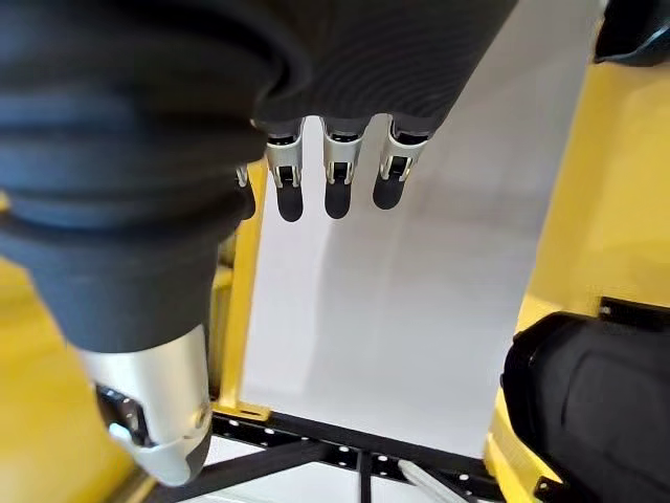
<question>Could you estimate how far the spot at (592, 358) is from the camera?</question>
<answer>0.253 metres</answer>
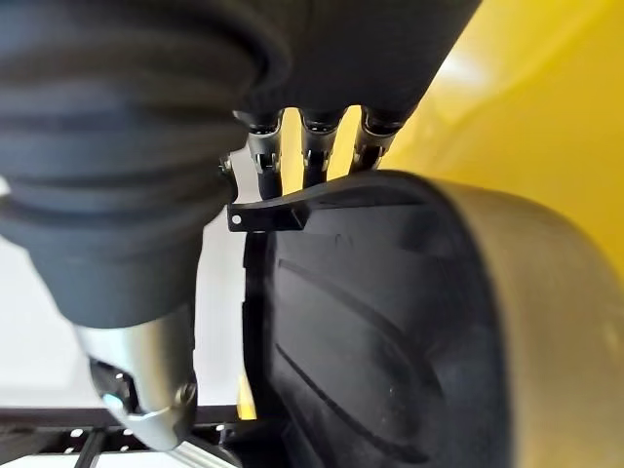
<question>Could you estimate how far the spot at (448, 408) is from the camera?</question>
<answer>0.070 metres</answer>
